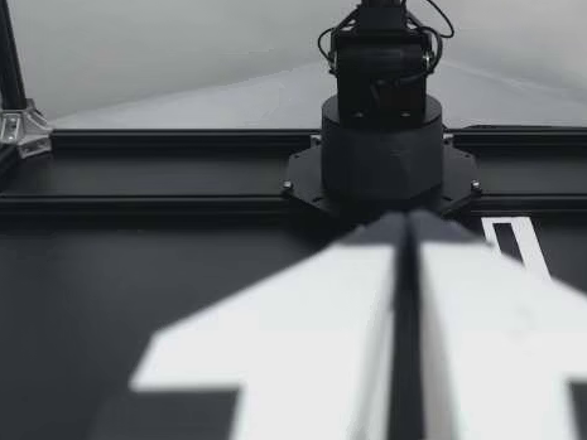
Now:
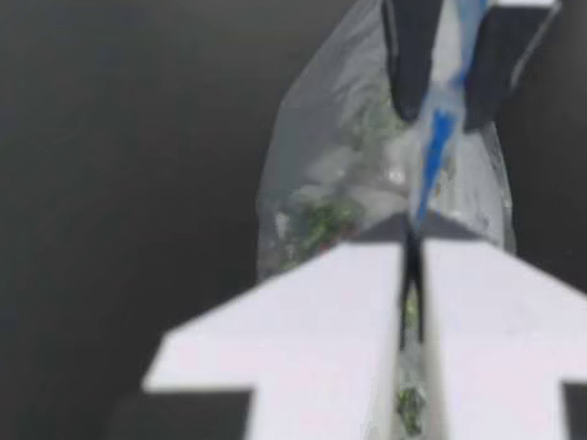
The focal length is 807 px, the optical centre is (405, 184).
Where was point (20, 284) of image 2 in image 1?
out of view
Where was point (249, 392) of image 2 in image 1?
on the gripper
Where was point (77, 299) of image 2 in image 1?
out of view
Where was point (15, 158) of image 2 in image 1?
out of view
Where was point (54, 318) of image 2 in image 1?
out of view
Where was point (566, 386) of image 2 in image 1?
on the gripper
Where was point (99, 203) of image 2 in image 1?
out of view
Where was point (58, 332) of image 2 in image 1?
out of view
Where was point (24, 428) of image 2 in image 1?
out of view
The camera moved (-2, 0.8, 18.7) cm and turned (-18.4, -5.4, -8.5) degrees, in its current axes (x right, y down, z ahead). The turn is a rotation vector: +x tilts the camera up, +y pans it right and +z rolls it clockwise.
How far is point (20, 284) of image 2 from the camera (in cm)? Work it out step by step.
In image 1: out of view, so can't triangulate
Estimated depth ≈ 28.8 cm
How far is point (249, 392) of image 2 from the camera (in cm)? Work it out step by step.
In image 1: it moves with the camera, so can't triangulate
Estimated depth ≈ 6.2 cm
